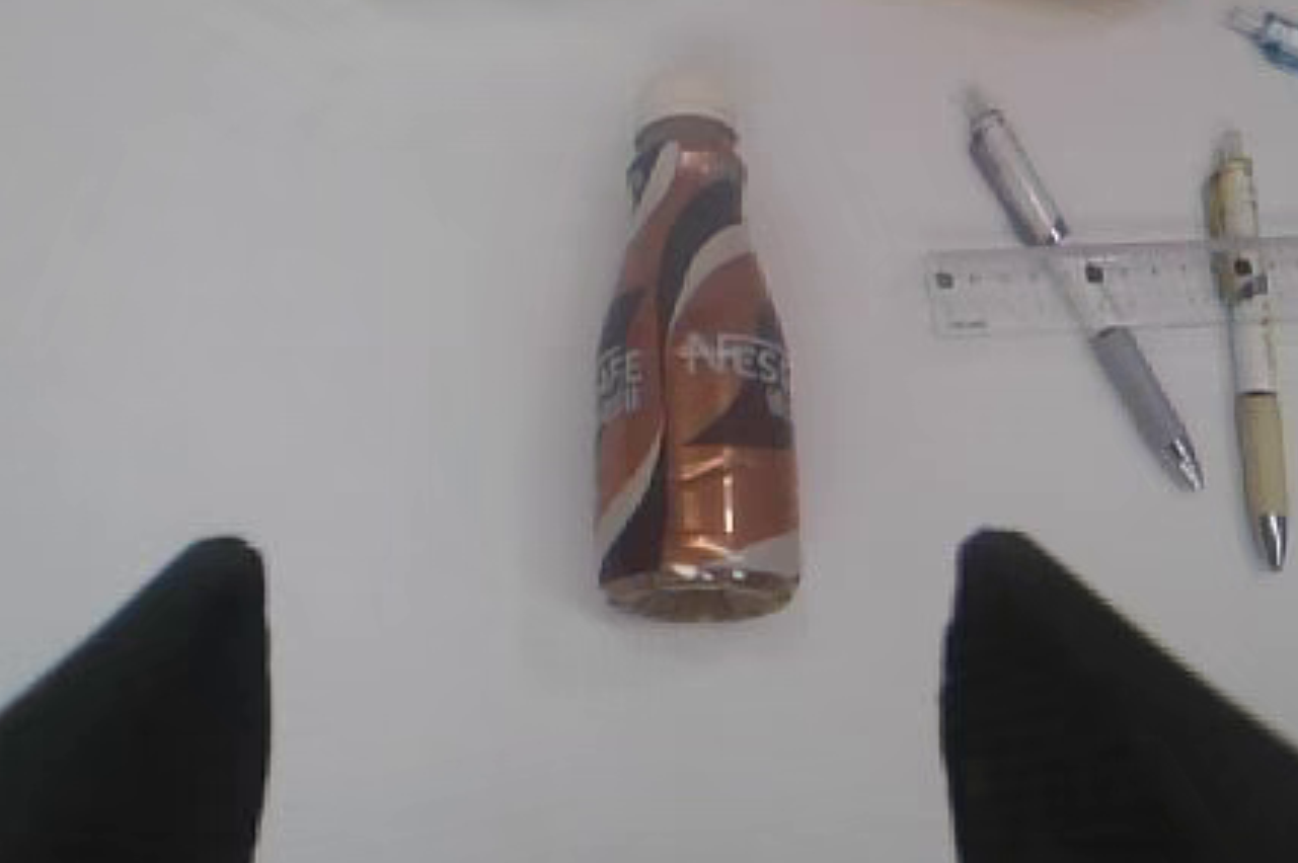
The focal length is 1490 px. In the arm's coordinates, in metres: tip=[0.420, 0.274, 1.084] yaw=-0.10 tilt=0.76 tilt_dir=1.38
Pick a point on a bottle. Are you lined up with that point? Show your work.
Bottle: at (697, 372)
Where the gripper would land if lowered straight down: (480, 802)
Offset right in the image ~ 0.053 m
Offset up in the image ~ 0.109 m
Image right, in the arm's axes = (cos(yaw), sin(yaw)) = (cos(-0.10), sin(-0.10)) = (0.995, -0.100)
Image up, in the arm's axes = (-sin(yaw), cos(yaw)) = (0.100, 0.995)
Move = offset right * image right + offset up * image up = 0.053 * (0.995, -0.100) + 0.109 * (0.100, 0.995) = (0.064, 0.103) m
Goal = tip + move = (0.420, 0.274) + (0.064, 0.103) = (0.484, 0.377) m
Length of the move = sqrt(0.064**2 + 0.103**2) = 0.121 m
Lined up (within 0.02 m)? 0.121 >= 0.02, so no
